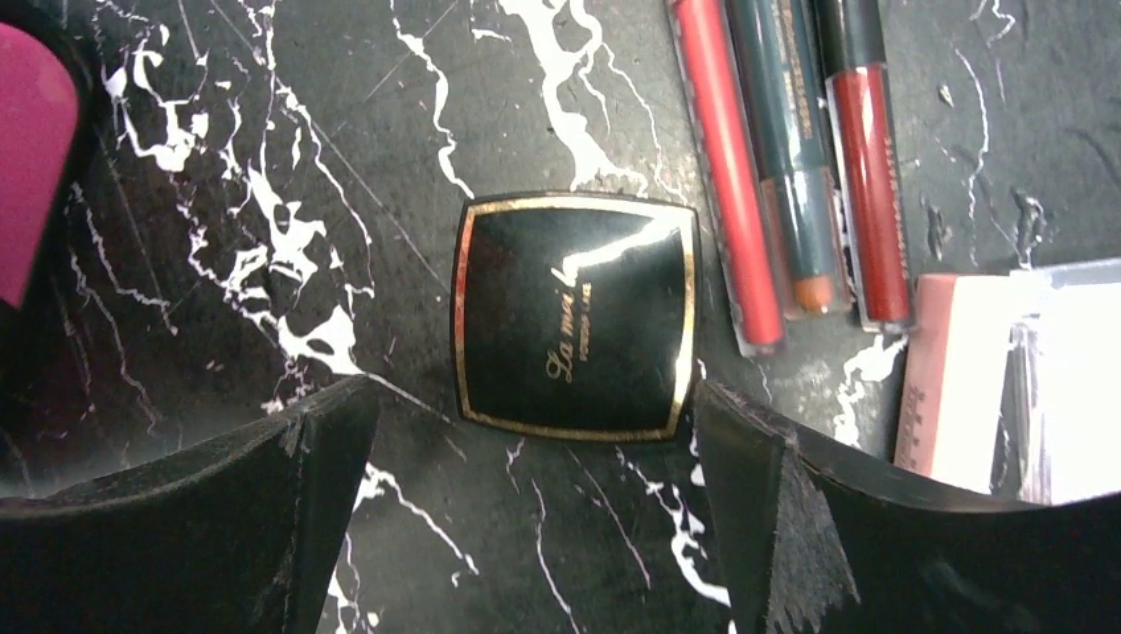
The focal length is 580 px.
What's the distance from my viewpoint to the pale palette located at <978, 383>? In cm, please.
From where the picture was taken, the pale palette located at <978, 383> is about 13.2cm away.

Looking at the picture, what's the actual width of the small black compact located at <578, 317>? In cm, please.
The span of the small black compact located at <578, 317> from edge to edge is 6.5cm.

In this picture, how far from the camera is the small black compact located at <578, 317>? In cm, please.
The range from the camera to the small black compact located at <578, 317> is 15.0cm.

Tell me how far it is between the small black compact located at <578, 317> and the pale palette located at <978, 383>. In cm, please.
The segment joining the small black compact located at <578, 317> and the pale palette located at <978, 383> has a length of 9.6cm.

